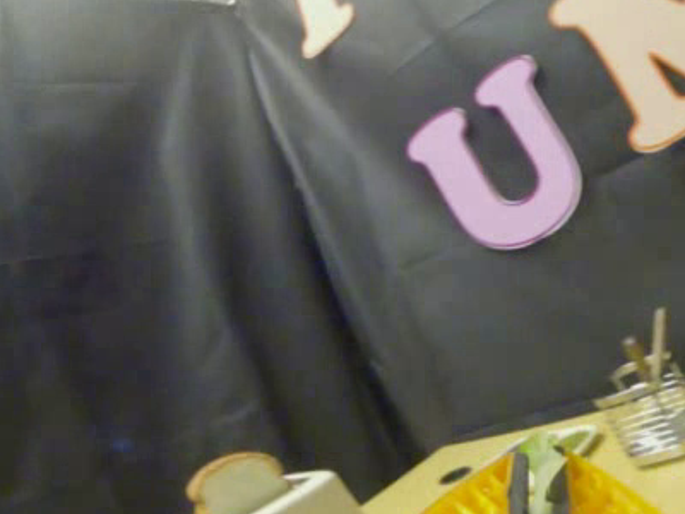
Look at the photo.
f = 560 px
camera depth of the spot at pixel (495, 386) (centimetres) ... 103.4
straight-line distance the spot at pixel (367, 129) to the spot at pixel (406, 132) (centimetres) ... 11.2
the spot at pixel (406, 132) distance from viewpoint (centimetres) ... 109.0
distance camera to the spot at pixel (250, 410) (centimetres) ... 99.7
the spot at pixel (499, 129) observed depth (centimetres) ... 93.8
